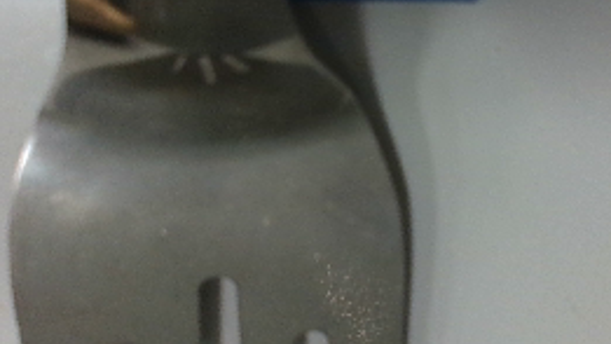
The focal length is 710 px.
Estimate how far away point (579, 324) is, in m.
0.093
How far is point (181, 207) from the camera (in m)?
0.080
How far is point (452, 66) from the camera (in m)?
0.082
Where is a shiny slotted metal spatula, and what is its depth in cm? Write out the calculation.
Location: (183, 176)
Edges: (19, 174), (387, 174)
Span in the image = 387 - 19 = 368 px
Actual span ≈ 4.0 cm
Depth = focal length · actual span / span in the image = 710 · 4.0 / 368 = 7.7 cm
